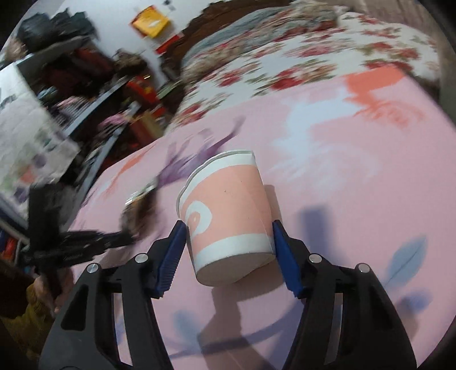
depth reading for the white paper cup (centimeters)	10.5
estimated width of the white paper cup (centimeters)	5.6
